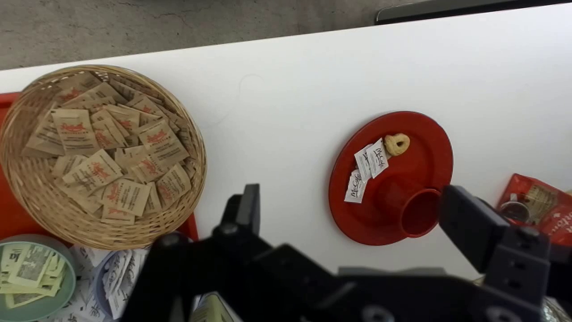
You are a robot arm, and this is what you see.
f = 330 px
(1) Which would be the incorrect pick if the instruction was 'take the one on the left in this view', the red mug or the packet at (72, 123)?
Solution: The red mug
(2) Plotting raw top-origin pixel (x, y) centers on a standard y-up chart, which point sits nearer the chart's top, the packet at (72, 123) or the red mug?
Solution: The red mug
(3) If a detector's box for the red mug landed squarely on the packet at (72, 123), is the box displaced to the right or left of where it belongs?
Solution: Left
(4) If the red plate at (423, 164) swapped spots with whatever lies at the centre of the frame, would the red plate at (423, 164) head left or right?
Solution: Left
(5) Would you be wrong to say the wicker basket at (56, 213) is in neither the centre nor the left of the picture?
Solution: Yes
